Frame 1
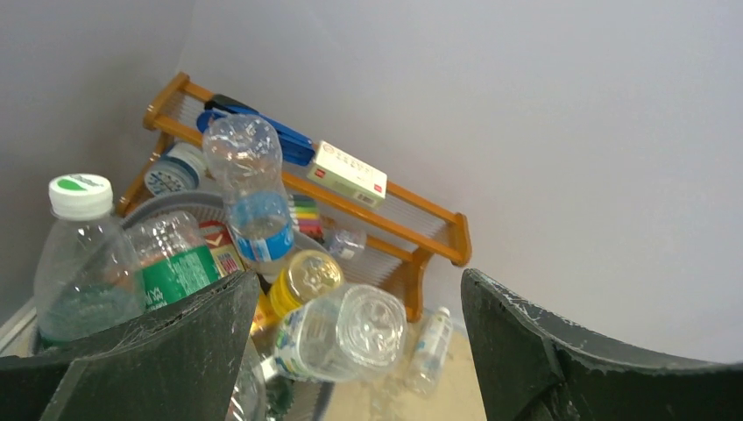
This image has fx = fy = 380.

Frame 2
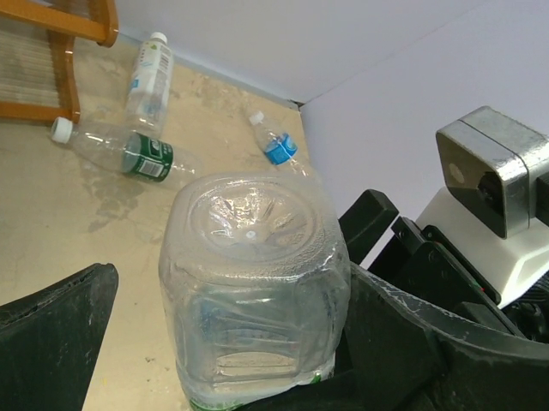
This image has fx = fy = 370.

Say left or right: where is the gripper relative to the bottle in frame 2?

right

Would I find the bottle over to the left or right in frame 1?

left

